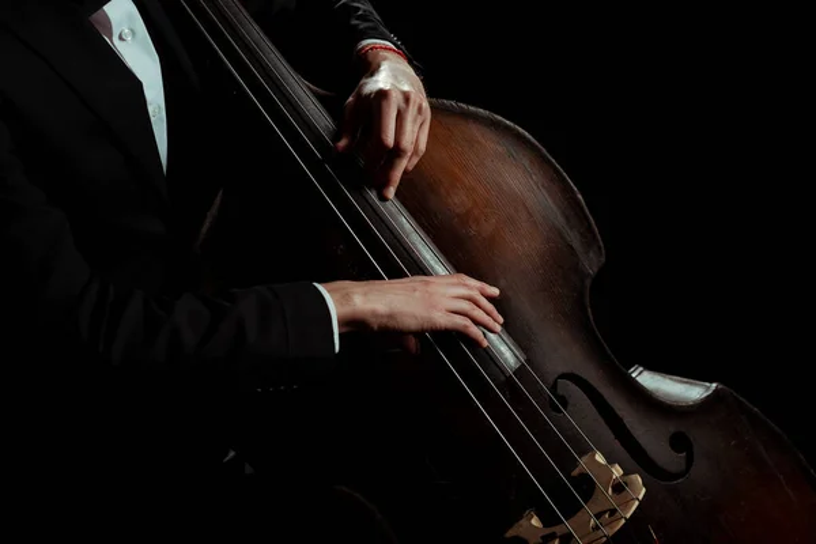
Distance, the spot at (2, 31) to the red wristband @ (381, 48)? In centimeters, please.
About 50.0 cm.
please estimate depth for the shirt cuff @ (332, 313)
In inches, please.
Roughly 40.5 in.
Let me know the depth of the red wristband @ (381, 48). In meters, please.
The camera is 1.321 m from the red wristband @ (381, 48).
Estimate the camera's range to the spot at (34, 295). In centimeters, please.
Estimated at 97.9 cm.
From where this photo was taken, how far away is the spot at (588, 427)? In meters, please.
It's roughly 1.126 m from the lens.
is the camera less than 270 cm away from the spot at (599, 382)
Yes
